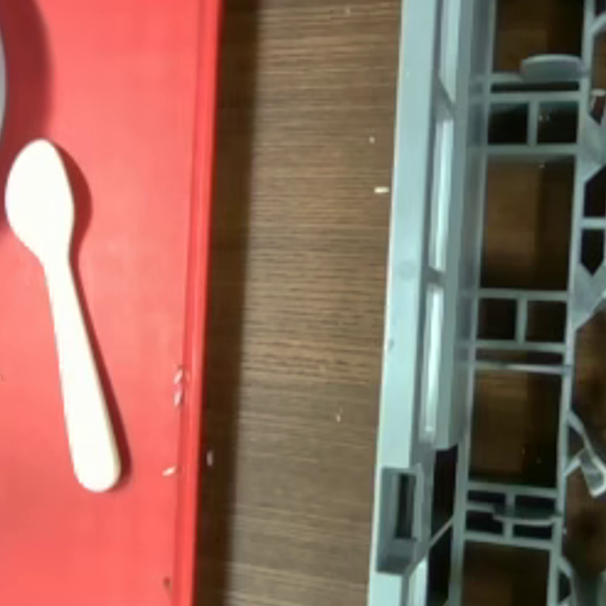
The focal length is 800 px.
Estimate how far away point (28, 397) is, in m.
0.366
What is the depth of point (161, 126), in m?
0.347
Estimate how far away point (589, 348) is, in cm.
29.3
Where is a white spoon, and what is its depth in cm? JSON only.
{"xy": [38, 183], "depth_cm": 35.7}
